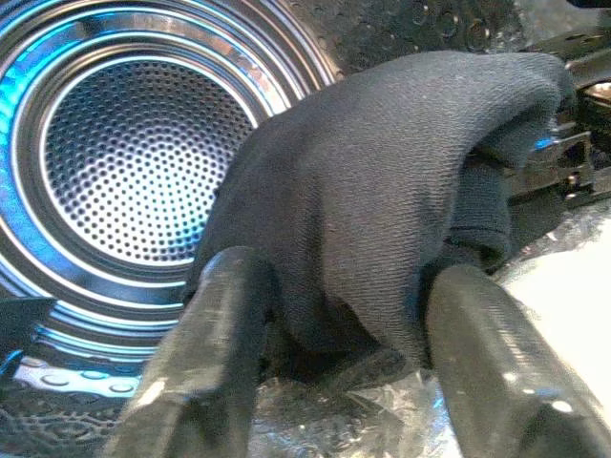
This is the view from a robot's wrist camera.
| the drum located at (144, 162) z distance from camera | 58 cm |
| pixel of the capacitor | can't see any capacitor |
